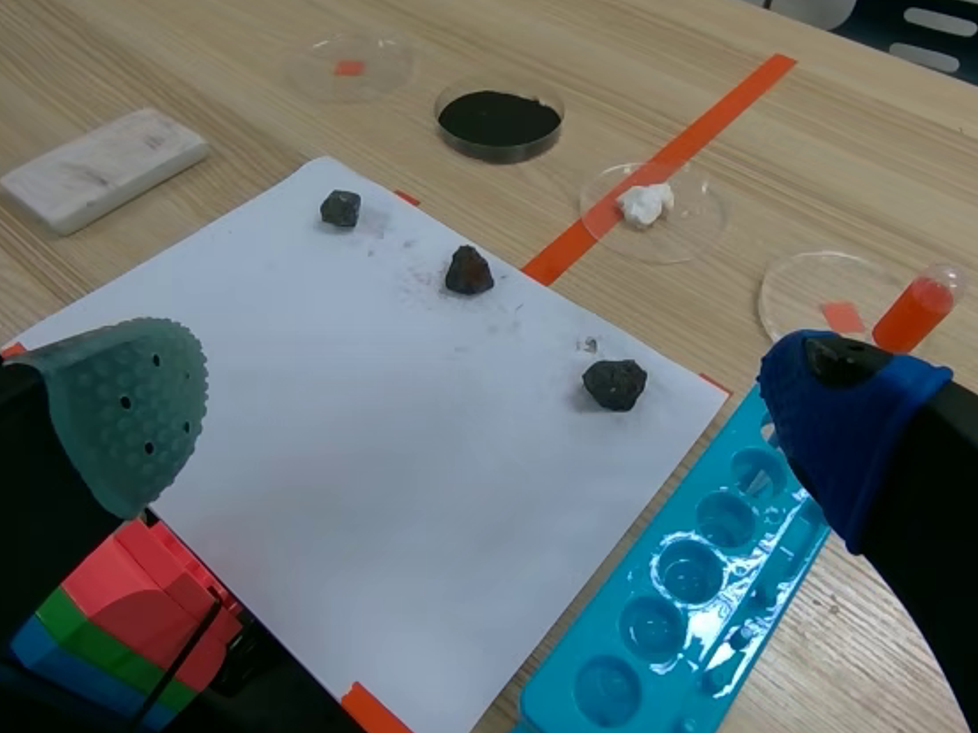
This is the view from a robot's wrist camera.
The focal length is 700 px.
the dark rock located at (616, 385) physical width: 2.9 cm
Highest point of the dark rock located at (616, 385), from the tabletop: 1.7 cm
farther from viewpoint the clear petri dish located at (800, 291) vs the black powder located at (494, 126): The black powder
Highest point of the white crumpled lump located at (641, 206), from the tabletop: 1.5 cm
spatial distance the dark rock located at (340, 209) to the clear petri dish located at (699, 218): 21.4 cm
